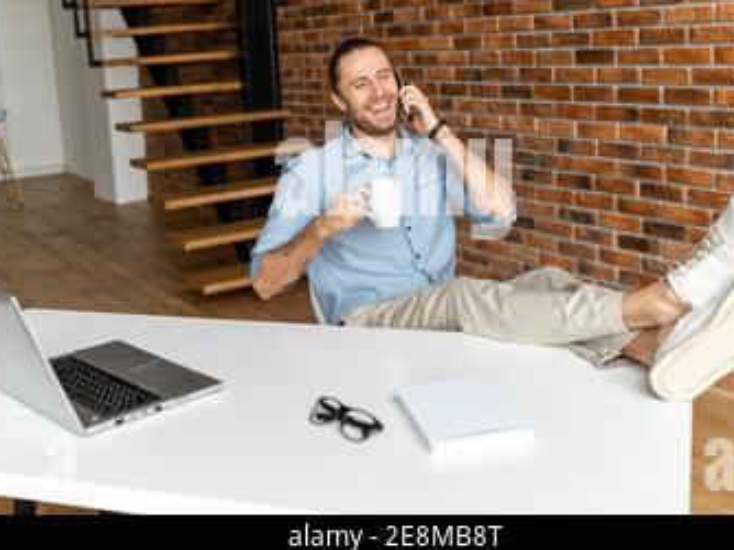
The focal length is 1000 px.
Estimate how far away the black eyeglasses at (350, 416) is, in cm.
132.4
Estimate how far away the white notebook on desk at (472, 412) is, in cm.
127.3
